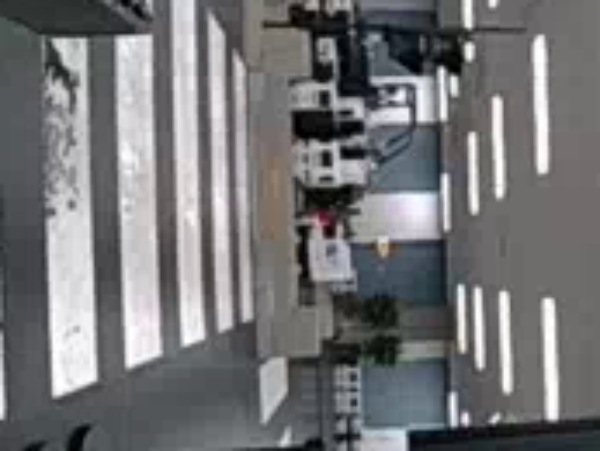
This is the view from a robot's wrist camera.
As seen in the photo, which lies farther from the camera: the point at (331, 261) or the point at (206, 36)? point at (331, 261)
As seen in the photo, which lies farther from the camera: the point at (539, 98) or the point at (376, 258)? point at (376, 258)
As seen in the photo, which lies farther from the camera: the point at (282, 400) or the point at (404, 407)? point at (404, 407)
the depth at the point at (525, 102) in m? Leave out the unit. 6.81
